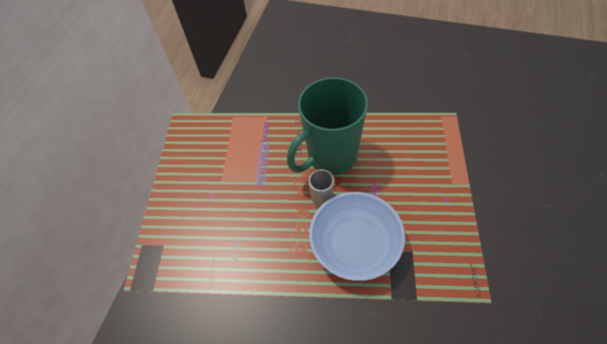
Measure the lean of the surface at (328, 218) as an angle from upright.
Approx. 39°

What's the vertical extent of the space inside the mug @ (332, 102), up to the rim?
Approx. 10 centimetres

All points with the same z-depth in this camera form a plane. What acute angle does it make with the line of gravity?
Approx. 58°

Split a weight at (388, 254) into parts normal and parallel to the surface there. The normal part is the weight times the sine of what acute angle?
Approx. 41°

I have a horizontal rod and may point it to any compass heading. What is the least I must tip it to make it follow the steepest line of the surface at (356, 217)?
Approx. 35°

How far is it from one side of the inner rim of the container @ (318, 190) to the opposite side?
Approx. 3 centimetres

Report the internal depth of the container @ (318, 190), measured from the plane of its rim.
Approx. 4 centimetres

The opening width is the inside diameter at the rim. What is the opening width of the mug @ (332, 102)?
Approx. 8 centimetres

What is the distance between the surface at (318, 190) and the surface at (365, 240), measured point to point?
Approx. 8 centimetres

